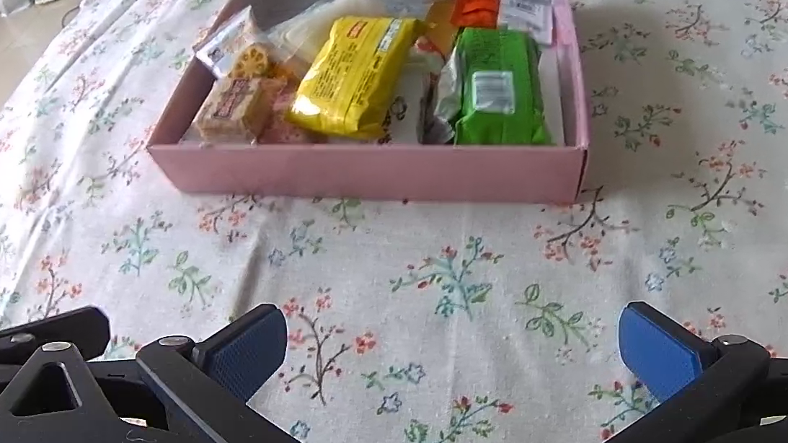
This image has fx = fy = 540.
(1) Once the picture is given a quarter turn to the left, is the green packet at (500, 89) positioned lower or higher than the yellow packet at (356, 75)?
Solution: higher
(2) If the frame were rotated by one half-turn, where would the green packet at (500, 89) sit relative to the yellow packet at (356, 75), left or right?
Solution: left
